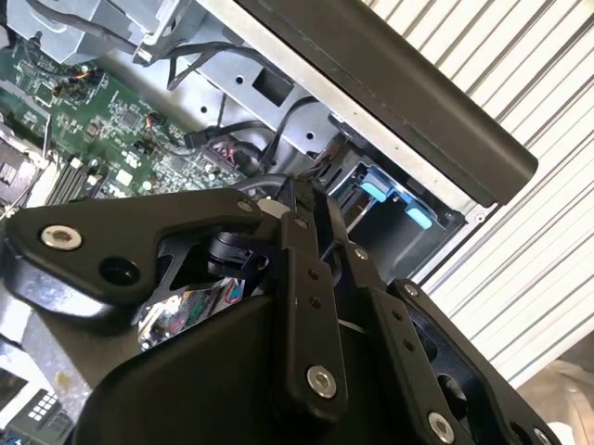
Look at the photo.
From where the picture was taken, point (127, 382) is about 2.2 inches away.
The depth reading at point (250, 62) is 9.7 inches.
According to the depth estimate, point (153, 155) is 13.8 inches from the camera.
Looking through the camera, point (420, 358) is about 3.2 inches away.
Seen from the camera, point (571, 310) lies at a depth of 15.8 inches.
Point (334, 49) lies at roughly 6.9 inches from the camera.
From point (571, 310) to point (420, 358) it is 16.8 inches.
